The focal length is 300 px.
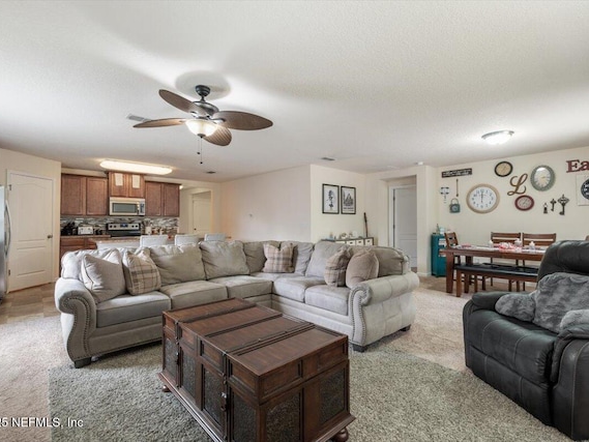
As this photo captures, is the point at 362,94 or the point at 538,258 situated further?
the point at 538,258

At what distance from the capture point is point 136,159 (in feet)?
18.4

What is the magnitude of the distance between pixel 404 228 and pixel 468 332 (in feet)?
17.0

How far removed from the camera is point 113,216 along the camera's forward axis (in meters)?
7.00

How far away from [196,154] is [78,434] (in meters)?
4.23

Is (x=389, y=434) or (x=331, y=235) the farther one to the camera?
(x=331, y=235)

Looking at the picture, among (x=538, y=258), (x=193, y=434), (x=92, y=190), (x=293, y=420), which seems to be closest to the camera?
(x=293, y=420)

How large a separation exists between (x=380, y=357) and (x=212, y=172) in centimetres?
558

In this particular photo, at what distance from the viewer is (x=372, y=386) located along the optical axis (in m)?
2.11

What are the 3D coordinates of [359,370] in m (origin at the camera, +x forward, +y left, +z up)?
(2.36, -0.52, -1.19)

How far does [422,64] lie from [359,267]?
1.86 metres

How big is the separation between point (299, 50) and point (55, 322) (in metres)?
3.98

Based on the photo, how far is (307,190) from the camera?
6.07 metres

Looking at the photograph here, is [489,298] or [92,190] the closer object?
[489,298]

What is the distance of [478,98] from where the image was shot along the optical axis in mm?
2788

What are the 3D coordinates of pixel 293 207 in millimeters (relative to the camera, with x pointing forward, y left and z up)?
(6420, 17, 292)

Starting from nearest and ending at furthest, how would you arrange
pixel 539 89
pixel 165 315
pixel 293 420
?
pixel 293 420, pixel 165 315, pixel 539 89

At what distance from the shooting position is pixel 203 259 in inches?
153

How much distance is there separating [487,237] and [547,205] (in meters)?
1.08

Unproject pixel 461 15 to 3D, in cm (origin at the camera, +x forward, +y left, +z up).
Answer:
(165, -94, 116)

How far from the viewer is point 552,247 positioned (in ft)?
7.62

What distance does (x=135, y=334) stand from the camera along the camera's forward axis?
8.89 feet

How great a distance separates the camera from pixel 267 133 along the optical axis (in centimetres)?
387
